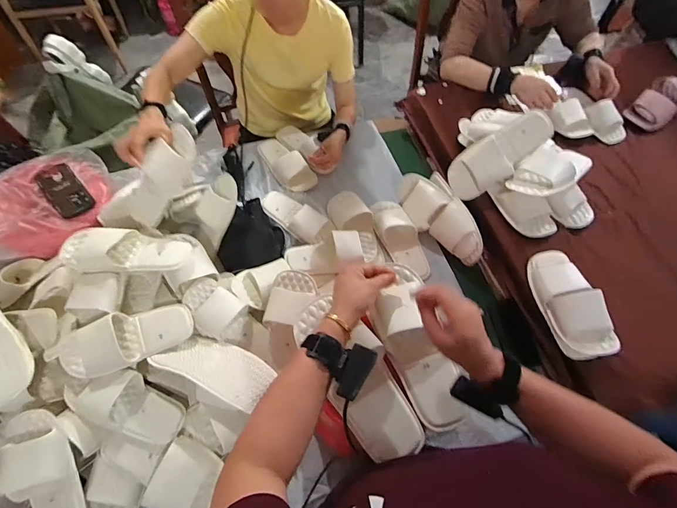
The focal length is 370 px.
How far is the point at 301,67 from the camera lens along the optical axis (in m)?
1.10

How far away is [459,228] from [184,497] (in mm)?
799

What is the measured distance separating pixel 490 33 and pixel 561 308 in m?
0.95

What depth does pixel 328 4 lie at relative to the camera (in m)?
1.01

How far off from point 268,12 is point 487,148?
2.173 ft

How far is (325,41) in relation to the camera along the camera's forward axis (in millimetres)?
1042

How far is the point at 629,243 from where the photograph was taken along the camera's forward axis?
2.898 ft

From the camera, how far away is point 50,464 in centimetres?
62.9

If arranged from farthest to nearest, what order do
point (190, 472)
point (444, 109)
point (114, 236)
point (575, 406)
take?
point (444, 109)
point (114, 236)
point (190, 472)
point (575, 406)

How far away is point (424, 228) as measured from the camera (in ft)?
3.23

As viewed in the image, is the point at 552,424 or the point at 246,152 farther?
the point at 246,152

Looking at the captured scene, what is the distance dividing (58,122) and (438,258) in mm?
1437

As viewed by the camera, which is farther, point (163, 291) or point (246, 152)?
point (246, 152)

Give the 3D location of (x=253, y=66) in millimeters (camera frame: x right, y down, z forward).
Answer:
(-249, -547, 1068)

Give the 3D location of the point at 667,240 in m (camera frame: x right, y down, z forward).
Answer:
(0.785, -0.031, 0.873)

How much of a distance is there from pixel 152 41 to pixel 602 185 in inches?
97.05

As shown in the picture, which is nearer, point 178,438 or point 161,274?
point 178,438

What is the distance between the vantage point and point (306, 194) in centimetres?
102.0

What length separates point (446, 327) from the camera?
1.566 ft

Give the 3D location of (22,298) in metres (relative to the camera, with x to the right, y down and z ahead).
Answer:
(-0.716, 0.102, 0.830)

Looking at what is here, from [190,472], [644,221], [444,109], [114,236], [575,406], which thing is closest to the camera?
[575,406]

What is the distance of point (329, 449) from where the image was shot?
2.457 feet

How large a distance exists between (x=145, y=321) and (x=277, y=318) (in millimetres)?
256
